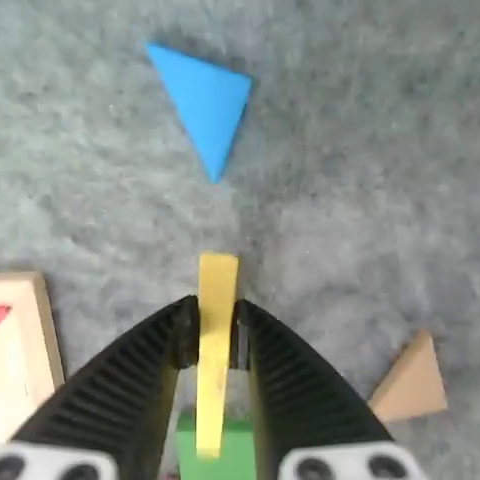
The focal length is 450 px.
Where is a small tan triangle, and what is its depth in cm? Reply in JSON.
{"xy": [410, 392], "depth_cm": 17.6}
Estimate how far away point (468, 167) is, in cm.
15.2
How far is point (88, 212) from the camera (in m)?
0.165
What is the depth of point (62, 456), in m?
0.073
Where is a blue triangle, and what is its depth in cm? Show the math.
Location: (210, 94)
Endpoints: (179, 114), (250, 79)
Span in the image = √((250 - 179)² + (114 - 79)²) = 79 px
Real span ≈ 2.5 cm
Depth = focal length × real span / span in the image = 450 × 2.5 / 79 = 14.2 cm
